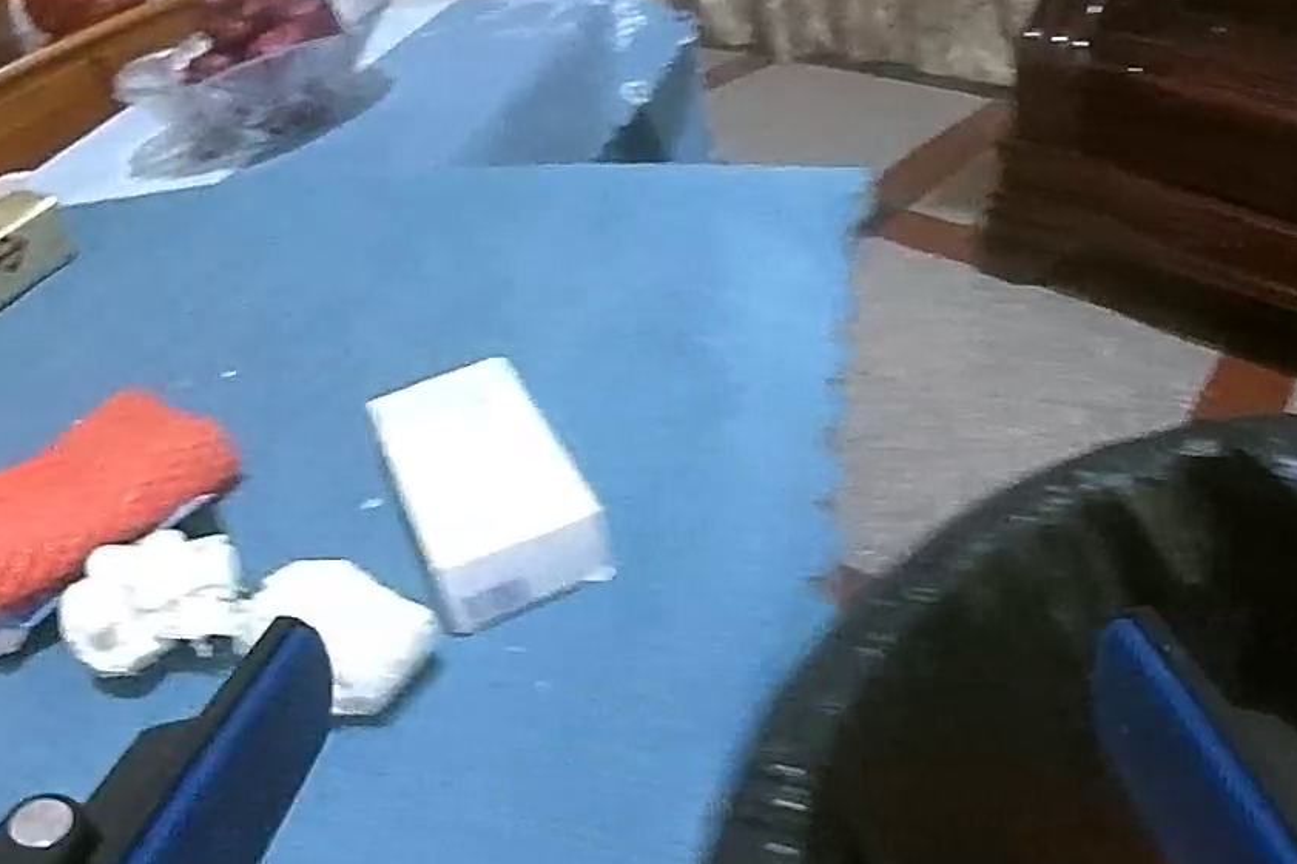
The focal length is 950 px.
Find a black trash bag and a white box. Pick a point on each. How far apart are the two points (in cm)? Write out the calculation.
Black trash bag: at (946, 838), depth ≈ 24.9 cm
White box: at (509, 525), depth ≈ 29.4 cm
Gap in the image plane ≈ 16.0 cm
Depth gap = 29.4 − 24.9 = 4.5 cm
Distance = √(gap in the image plane² + depth gap²) = √(16.0² + 4.5²) = 16.6 cm
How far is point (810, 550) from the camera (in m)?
0.320
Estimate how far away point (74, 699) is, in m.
0.272
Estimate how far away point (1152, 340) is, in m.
1.243
